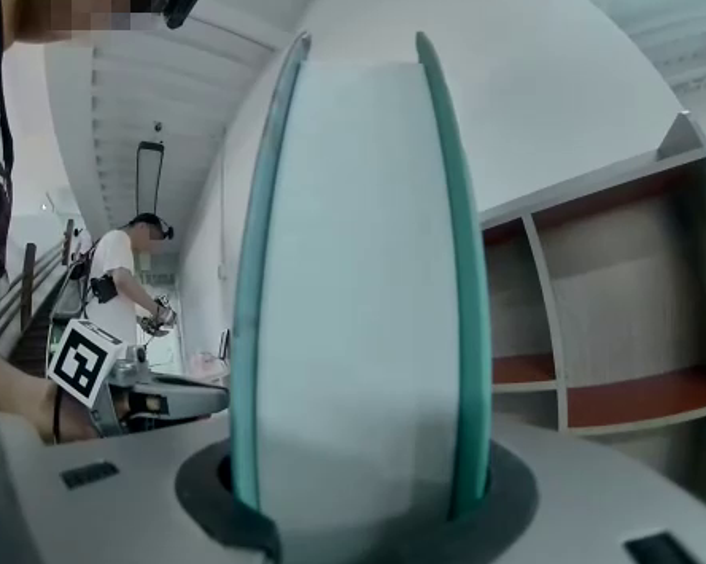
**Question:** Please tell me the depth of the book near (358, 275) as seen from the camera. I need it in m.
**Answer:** It's 0.067 m away.

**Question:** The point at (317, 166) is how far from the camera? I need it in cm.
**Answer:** 7.4 cm or so.

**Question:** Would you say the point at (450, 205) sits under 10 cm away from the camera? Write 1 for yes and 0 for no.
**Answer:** 1

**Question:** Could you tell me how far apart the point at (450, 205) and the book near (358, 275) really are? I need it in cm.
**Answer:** Roughly 3.8 cm.

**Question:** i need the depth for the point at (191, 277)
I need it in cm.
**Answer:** It's about 264.0 cm away.

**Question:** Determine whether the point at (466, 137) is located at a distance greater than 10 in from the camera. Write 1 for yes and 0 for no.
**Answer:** 1

